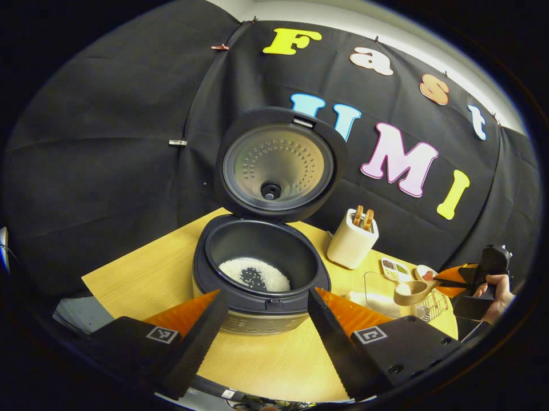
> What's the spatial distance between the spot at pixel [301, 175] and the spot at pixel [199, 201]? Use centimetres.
roughly 72.7 centimetres
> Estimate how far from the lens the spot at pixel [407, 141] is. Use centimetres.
roughly 62.0 centimetres
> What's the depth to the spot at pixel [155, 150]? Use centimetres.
roughly 67.7 centimetres
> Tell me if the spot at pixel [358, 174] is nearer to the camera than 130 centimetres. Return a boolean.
true
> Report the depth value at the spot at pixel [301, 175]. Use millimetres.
roughly 336 millimetres
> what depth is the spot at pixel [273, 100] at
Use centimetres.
roughly 73.9 centimetres
